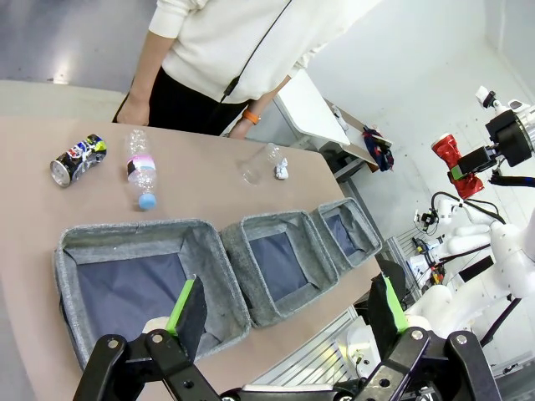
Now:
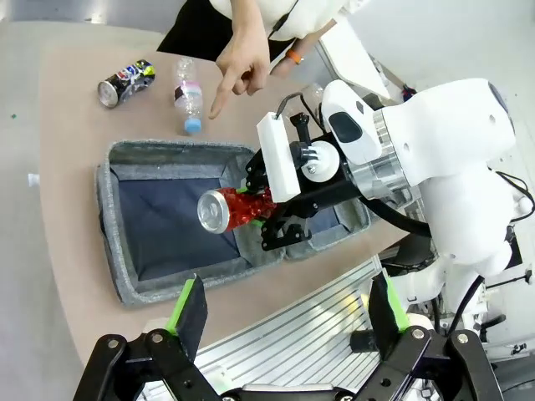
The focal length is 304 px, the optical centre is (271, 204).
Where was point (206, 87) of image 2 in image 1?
[158, 158]
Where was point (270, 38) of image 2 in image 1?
[223, 102]
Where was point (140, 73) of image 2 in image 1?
[91, 149]
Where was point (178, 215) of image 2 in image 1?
[139, 295]
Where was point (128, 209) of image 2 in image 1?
[88, 293]
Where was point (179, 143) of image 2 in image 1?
[131, 225]
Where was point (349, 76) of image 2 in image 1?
[305, 127]
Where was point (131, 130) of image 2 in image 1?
[86, 210]
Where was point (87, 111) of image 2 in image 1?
[41, 191]
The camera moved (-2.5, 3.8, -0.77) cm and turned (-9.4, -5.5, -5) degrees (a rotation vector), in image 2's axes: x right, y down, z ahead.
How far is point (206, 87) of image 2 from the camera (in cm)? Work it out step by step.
Same point in image 1: (158, 158)
Lens distortion: too large to triangulate
Depth ≈ 65.0 cm
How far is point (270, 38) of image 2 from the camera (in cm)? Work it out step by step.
Same point in image 1: (223, 102)
Lens distortion: too large to triangulate
Depth ≈ 79.1 cm
